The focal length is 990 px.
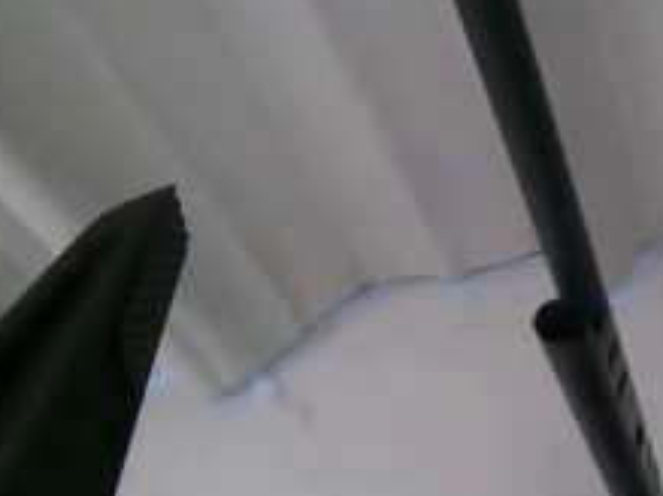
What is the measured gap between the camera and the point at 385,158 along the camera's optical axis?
1.388 meters

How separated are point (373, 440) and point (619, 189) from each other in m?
0.483

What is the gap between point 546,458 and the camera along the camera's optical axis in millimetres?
1238

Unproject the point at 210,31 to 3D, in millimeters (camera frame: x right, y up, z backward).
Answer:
(-138, 257, -1208)

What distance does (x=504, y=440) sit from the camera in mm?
1278

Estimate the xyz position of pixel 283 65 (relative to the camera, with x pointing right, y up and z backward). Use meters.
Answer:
(-0.055, 0.228, -1.255)

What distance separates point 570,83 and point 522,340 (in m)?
0.374

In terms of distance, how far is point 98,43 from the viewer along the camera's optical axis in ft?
3.934

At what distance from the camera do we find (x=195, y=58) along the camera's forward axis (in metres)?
1.243

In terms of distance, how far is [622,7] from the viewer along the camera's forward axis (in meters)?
1.160

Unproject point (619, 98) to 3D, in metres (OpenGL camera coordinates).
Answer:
(0.378, 0.196, -1.253)

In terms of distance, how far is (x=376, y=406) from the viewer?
1.398m

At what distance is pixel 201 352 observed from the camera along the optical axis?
1.507 meters

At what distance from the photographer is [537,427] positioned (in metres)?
1.274
